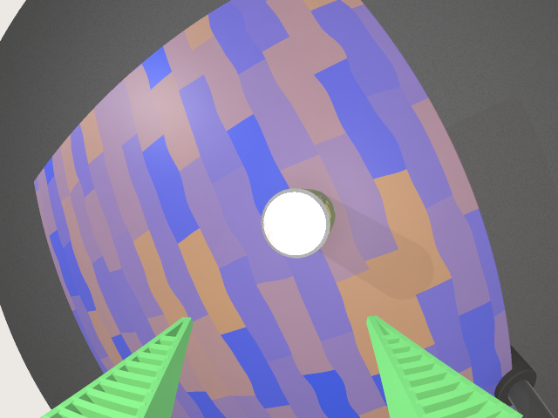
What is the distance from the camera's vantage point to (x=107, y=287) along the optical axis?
51.0 cm

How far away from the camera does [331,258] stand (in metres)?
0.385

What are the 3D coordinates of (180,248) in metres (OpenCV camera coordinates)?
(-0.168, 0.068, 0.448)

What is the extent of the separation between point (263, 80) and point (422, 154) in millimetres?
260

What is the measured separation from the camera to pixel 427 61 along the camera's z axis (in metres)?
0.944

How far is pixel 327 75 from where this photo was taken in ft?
1.210

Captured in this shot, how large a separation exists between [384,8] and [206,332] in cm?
140.2

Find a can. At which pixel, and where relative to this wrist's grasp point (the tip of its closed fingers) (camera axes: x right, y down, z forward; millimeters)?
[297,221], offset (19, -41, 161)

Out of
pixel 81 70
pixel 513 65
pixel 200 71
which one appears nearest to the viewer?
pixel 200 71

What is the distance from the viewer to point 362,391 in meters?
0.382

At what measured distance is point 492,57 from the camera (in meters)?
0.852

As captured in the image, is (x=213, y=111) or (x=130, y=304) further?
(x=130, y=304)

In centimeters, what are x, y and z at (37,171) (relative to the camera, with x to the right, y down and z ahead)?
(-200.7, -31.6, 165.6)

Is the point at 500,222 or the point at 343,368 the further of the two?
the point at 500,222

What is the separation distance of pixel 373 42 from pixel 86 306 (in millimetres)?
822

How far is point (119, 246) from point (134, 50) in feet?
4.743

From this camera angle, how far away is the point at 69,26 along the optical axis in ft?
5.027

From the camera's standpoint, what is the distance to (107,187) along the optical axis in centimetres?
48.9
